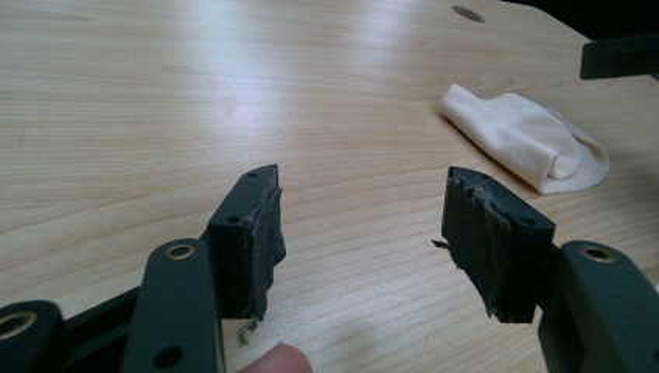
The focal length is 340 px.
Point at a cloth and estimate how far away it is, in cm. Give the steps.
Pixel: (527, 135)
Opposite edges: (459, 86), (594, 185)
Size in the image = sqrt((594 - 459)^2 + (185 - 86)^2) = 167 px
Actual size ≈ 11.6 cm
Distance from the camera = focal length * actual size / size in the image = 340 * 11.6 / 167 = 23.6 cm
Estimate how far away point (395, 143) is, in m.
0.201
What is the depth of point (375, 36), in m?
0.306
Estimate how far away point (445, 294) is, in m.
0.139
